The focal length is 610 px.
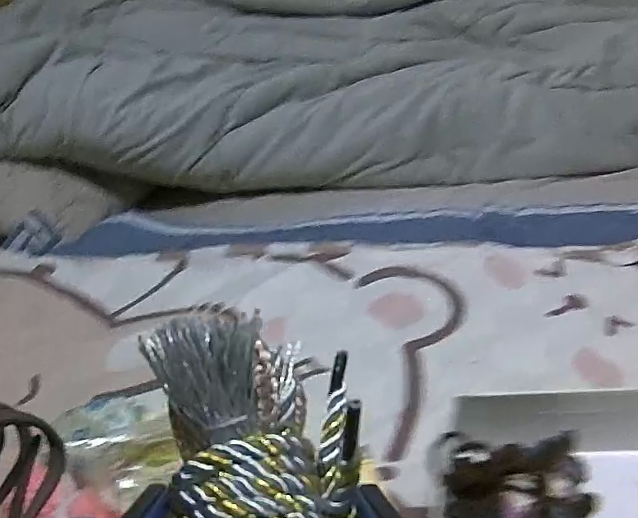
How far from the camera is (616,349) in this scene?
0.420 meters

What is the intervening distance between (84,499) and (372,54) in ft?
2.227

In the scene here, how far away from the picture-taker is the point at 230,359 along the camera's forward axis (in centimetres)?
13.0

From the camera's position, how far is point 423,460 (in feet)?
1.203

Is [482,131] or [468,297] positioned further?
[482,131]

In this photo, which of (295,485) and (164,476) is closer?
(295,485)

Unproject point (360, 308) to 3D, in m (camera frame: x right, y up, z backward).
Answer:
(0.034, -0.041, -0.503)

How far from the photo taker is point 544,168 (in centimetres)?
68.4

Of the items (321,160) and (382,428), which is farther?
(321,160)

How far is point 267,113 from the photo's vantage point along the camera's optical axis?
0.747 meters

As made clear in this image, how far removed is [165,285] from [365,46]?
0.474m

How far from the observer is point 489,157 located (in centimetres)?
70.0

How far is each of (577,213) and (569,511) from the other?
1.300 feet

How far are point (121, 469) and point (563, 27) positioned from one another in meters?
0.791

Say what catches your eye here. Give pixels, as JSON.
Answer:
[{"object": "knotted silver-gold cord tassel", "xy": [254, 492]}]

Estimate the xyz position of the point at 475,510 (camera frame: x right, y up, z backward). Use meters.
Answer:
(0.080, -0.122, -0.279)

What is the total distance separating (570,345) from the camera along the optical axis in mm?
432

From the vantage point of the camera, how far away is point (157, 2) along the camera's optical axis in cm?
90.8
